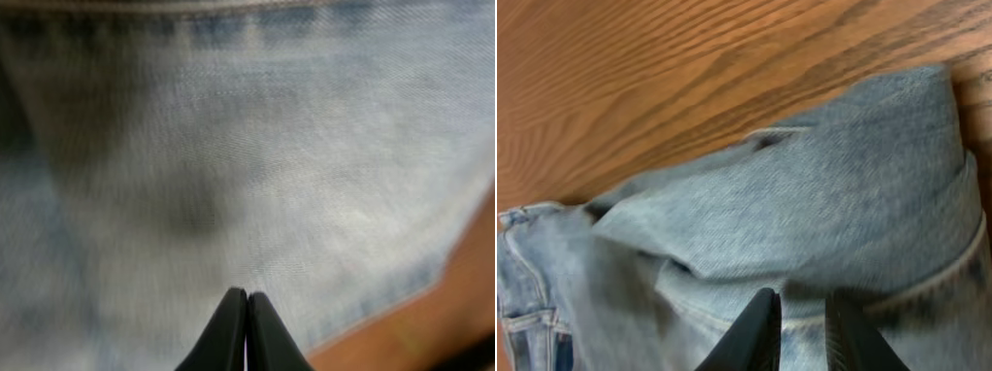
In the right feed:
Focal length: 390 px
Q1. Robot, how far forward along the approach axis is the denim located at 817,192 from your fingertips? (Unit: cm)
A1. 3.0 cm.

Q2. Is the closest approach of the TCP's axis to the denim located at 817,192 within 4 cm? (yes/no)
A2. yes

